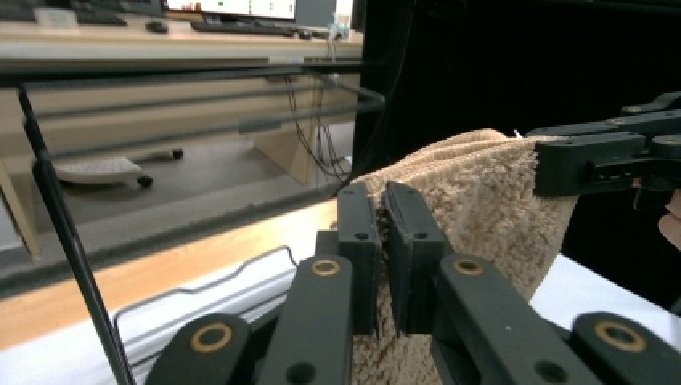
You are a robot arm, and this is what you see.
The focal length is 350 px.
Work out whether the spot at (2, 257) or the towel near (473, 193) is the more distant one.
Answer: The spot at (2, 257) sits farther back.
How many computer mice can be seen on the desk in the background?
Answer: There is one computer mouse on the desk.
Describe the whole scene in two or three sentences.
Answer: A black gripper reaches in from the bottom toward a fuzzy tan cloth, which another black gripper holds on the right. A black wire rack stands on the left over a white surface with a wooden edge. Behind it is an office area with a desk, a lit monitor, hanging cables and the wheeled base of a chair.
Give the depth of the spot at (121, 313) relative to the camera.
Answer: 37.6 cm, roughly.
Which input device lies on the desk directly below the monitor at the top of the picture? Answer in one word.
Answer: Keyboard
does the camera sit more than 80 cm from the spot at (551, 279)
Answer: no
